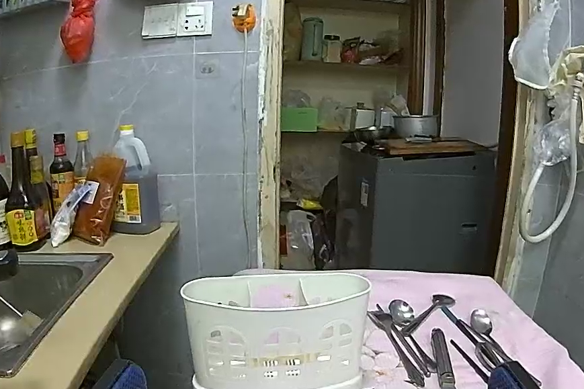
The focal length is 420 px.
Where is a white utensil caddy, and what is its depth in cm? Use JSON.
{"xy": [275, 340], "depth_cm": 37.5}
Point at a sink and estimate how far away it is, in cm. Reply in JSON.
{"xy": [9, 303], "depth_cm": 66.4}
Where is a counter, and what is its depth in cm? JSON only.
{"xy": [9, 383], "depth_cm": 36.5}
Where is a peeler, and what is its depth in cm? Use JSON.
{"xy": [447, 377], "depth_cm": 45.4}
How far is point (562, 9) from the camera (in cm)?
86.5
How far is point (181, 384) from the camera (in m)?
1.132
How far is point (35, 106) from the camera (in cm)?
83.3
